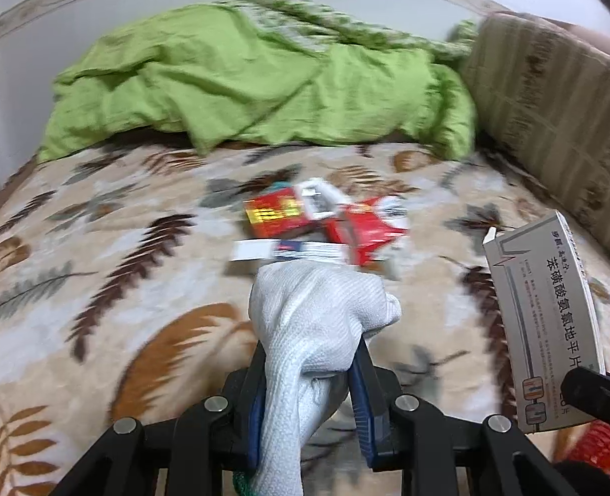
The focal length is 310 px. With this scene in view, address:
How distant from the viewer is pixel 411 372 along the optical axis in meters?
0.22

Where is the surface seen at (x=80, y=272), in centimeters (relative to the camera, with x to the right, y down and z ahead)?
(-25.7, 2.3, 28.3)

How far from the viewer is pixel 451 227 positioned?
1.325 ft

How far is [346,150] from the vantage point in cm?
61.8

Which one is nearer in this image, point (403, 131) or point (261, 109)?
point (261, 109)

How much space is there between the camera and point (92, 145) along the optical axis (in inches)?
21.87

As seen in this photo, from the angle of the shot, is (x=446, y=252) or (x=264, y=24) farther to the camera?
(x=264, y=24)

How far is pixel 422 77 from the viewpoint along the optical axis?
0.64 meters

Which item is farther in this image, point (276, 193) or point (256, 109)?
point (256, 109)

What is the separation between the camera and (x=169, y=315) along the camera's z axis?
255 millimetres

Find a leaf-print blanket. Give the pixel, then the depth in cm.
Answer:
[113, 282], 27.8 cm

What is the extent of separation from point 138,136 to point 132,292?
466 mm

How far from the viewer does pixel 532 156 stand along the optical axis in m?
0.56

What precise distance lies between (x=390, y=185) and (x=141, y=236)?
15.12 inches

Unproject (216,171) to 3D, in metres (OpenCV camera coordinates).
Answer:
(-0.146, -0.127, 0.484)

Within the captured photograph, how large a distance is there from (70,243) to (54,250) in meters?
0.03

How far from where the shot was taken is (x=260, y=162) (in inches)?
20.61

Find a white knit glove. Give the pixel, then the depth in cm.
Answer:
(313, 327), 9.2 cm

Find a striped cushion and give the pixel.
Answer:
(588, 132)

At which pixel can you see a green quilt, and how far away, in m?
[263, 82], 0.558 m

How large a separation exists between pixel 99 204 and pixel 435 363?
486 millimetres
